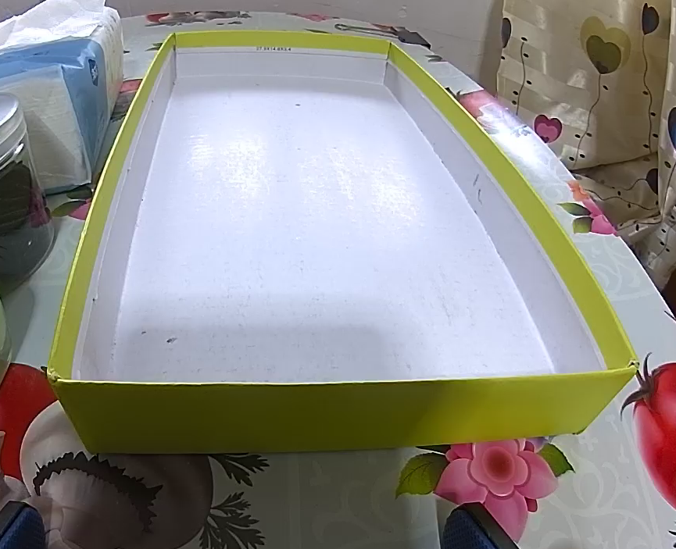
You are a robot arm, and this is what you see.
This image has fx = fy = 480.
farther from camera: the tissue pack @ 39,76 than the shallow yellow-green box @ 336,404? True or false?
True.

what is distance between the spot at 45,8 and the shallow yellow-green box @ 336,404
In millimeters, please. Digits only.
259

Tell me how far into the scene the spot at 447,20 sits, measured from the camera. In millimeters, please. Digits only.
605

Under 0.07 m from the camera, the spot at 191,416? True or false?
False.

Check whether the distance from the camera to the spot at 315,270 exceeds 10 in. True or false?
False.

